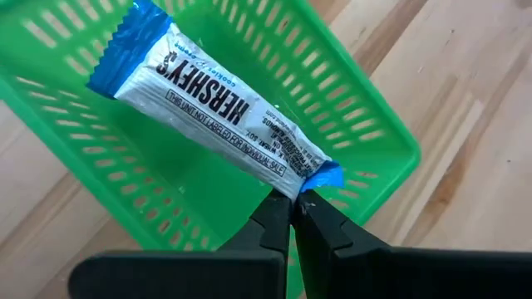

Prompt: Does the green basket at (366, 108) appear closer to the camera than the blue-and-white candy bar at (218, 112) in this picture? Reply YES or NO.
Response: NO

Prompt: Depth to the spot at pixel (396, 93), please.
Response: approximately 19.1 centimetres

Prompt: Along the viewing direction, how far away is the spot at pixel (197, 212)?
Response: approximately 15.2 centimetres

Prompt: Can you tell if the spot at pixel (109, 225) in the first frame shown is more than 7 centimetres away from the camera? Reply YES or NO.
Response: YES

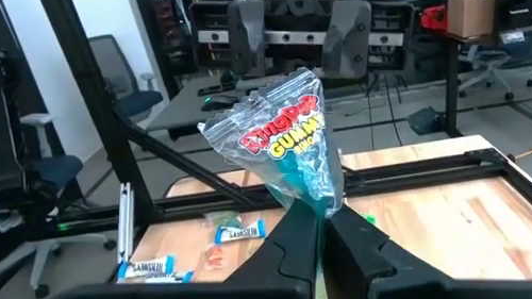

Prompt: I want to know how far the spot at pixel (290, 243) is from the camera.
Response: approximately 7.2 centimetres

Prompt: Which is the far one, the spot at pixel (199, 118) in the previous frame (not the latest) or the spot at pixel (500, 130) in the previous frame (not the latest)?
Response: the spot at pixel (500, 130) in the previous frame (not the latest)

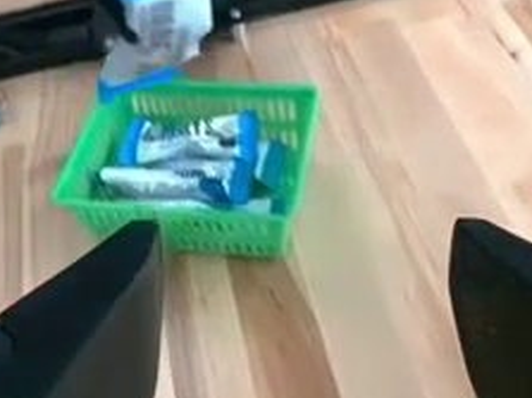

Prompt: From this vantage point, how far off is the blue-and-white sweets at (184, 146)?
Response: approximately 49.3 centimetres

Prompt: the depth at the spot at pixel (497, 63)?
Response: approximately 58.4 centimetres

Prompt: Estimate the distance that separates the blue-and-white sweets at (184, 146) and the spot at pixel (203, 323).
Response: approximately 11.1 centimetres

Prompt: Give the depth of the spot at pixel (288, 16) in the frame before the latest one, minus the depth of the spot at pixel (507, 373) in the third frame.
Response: 19.4 centimetres

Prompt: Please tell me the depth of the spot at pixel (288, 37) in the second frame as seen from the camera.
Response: approximately 28.8 centimetres

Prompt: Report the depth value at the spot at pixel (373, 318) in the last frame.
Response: approximately 45.7 centimetres

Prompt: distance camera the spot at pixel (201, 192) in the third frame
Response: approximately 48.0 centimetres

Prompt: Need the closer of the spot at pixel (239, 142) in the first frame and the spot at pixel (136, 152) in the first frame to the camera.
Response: the spot at pixel (239, 142) in the first frame

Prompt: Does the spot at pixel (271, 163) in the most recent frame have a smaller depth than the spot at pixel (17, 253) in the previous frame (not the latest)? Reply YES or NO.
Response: YES

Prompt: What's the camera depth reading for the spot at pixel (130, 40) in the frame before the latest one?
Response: approximately 350.8 centimetres

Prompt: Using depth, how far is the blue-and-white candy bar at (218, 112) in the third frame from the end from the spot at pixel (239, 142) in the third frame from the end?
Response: approximately 1.2 centimetres

